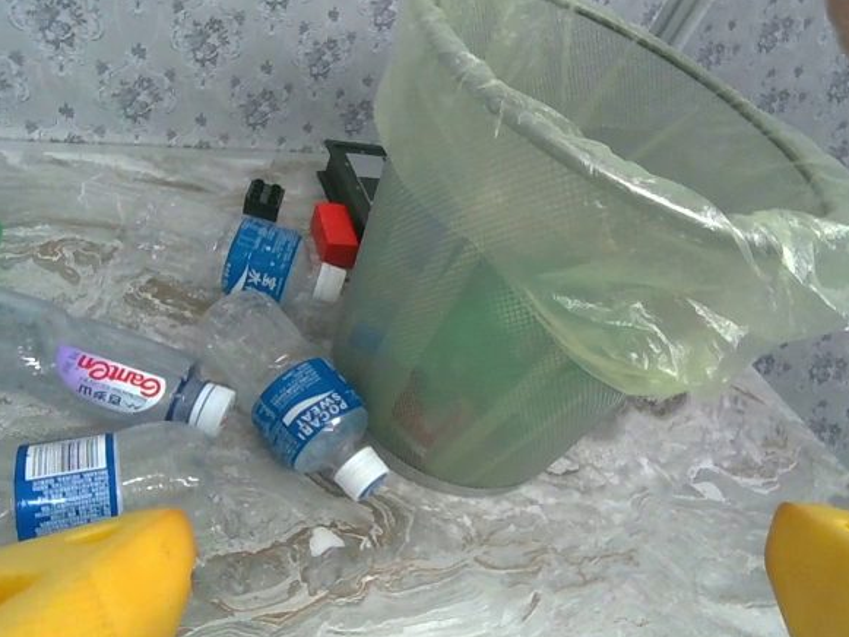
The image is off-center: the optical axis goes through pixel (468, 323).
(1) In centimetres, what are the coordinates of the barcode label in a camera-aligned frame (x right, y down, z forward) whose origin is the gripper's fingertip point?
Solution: (-19.8, 4.4, 18.5)
